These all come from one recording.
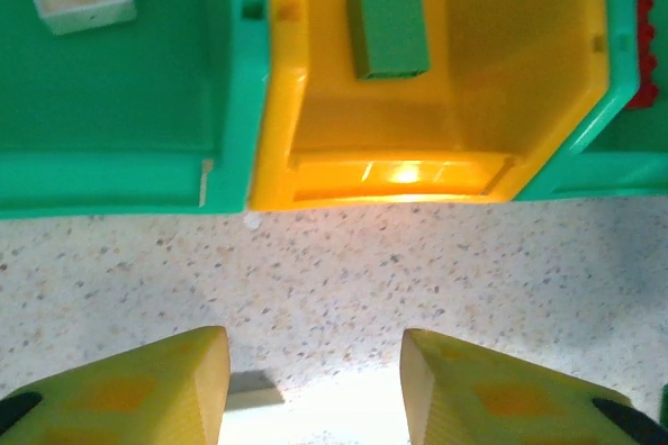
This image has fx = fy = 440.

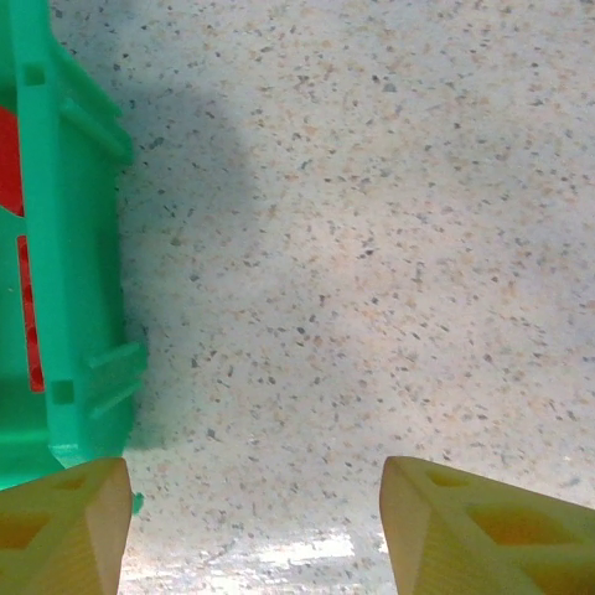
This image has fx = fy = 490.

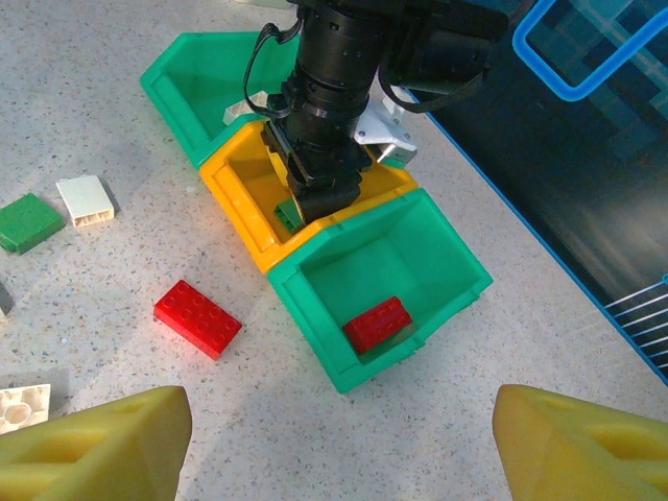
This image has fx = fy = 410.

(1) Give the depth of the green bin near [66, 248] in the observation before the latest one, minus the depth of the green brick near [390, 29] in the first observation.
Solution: -58mm.
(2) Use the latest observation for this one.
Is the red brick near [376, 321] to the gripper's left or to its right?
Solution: Right.
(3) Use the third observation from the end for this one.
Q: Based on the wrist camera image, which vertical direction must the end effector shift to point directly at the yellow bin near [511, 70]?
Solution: Up.
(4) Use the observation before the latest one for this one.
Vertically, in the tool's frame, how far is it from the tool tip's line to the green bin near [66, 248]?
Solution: 25mm up.
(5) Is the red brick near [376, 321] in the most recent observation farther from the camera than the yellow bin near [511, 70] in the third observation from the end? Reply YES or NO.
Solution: YES.
